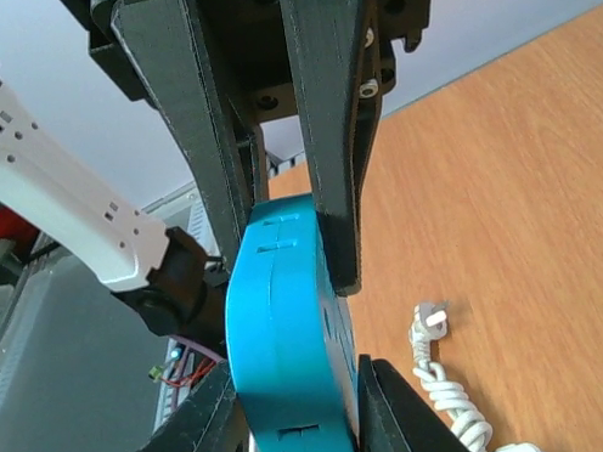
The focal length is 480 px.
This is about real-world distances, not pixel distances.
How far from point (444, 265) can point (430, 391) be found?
0.421 feet

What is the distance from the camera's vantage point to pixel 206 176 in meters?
0.110

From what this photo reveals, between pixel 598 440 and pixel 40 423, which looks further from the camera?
pixel 40 423

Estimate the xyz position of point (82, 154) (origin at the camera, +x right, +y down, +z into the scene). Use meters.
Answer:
(-0.349, -0.113, 0.755)

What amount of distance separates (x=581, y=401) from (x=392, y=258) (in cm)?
20.8

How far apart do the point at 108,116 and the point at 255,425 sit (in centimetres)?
71.2

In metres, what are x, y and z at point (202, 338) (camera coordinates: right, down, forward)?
(-0.105, 0.119, 0.509)

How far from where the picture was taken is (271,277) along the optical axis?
3.34 inches

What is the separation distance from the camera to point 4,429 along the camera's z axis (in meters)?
0.685

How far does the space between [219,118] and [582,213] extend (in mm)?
390

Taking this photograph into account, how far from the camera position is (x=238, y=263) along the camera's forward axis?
0.093m

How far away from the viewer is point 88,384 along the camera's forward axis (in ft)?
2.098

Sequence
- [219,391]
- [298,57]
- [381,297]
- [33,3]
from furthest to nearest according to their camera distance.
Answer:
[33,3] → [381,297] → [298,57] → [219,391]

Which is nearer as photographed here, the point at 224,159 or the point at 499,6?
the point at 224,159

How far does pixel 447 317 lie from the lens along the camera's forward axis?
0.417 metres

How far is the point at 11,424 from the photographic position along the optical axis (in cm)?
68.3

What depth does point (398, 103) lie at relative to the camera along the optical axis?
2.264 ft

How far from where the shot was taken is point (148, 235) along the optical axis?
0.434m

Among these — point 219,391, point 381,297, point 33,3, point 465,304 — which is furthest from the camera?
point 33,3

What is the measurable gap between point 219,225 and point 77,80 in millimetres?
661

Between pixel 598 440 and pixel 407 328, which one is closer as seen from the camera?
pixel 598 440

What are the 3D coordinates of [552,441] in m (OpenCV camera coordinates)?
(0.169, 0.146, 0.323)

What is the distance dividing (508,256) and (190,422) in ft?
1.324
